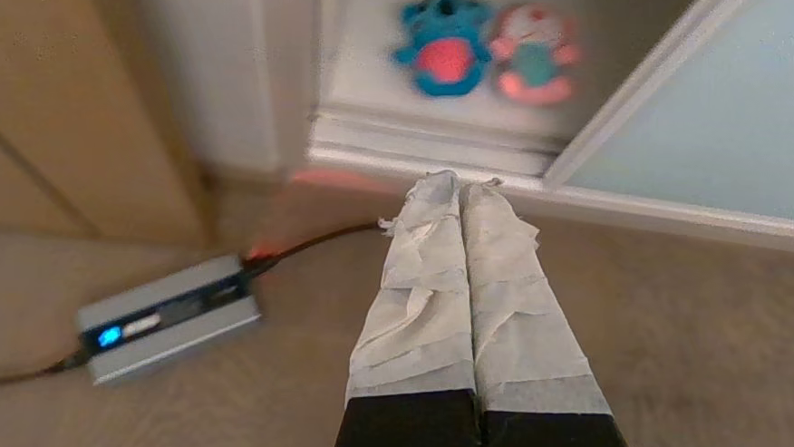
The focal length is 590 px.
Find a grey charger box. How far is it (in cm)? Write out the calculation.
Pixel: (173, 314)
Edge pixels: (87, 348), (249, 288)
Apparent size = √((249 − 87)² + (348 − 288)²) = 173 px
True size ≈ 22.0 cm
Depth = focal length × true size / apparent size = 590 × 22.0 / 173 = 75.0 cm
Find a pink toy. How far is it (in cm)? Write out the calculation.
Pixel: (531, 46)
Edge pixels: (491, 45), (572, 63)
Apparent size = √((572 − 491)² + (63 − 45)²) = 83 px
True size ≈ 13.3 cm
Depth = focal length × true size / apparent size = 590 × 13.3 / 83 = 94.5 cm
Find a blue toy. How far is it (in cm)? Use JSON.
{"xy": [447, 57], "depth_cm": 89.3}
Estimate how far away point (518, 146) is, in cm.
94.6
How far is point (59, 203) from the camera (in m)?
0.739
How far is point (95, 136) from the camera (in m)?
0.564
